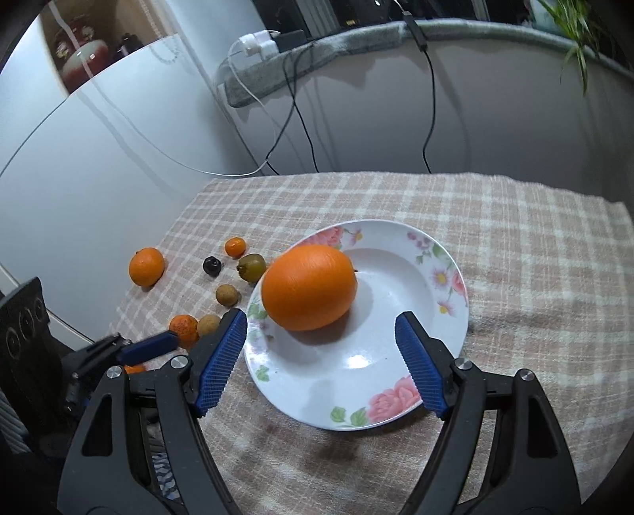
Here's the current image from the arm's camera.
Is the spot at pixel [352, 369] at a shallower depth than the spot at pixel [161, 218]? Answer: yes
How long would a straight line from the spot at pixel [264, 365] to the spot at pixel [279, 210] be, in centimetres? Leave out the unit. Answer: 22.6
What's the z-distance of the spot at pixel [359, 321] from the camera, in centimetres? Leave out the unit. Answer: 19.4
